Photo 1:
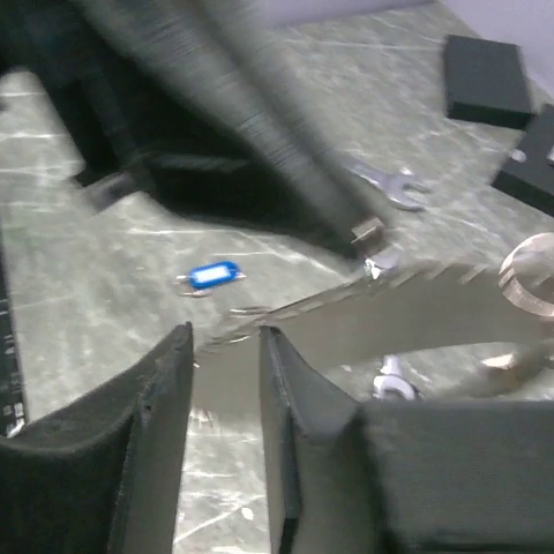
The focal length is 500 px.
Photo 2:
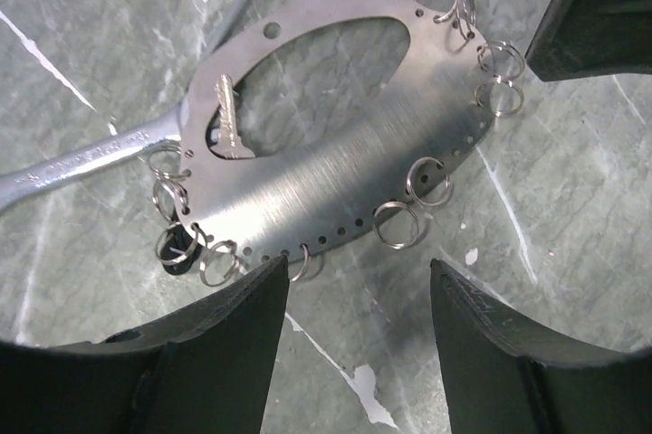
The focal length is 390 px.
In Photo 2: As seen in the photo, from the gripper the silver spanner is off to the left.
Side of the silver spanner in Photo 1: right.
